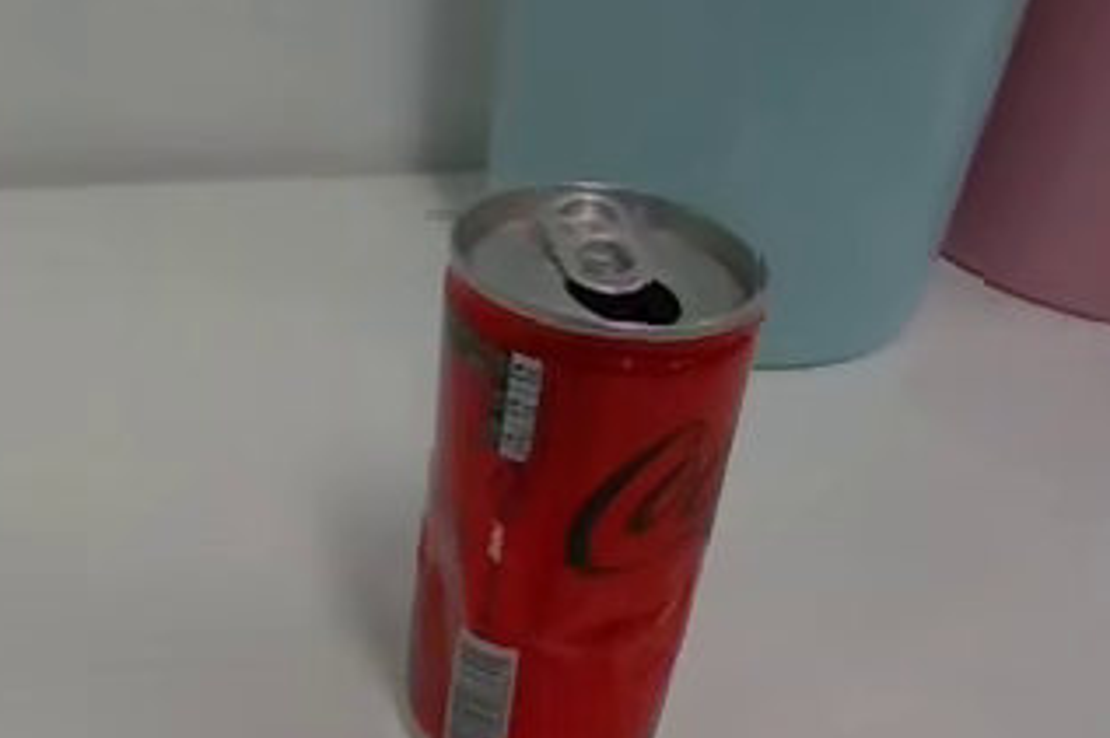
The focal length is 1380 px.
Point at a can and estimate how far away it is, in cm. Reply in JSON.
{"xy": [586, 386], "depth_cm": 20.9}
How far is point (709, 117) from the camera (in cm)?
37.5
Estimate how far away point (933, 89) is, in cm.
37.0
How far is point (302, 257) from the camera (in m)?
0.443
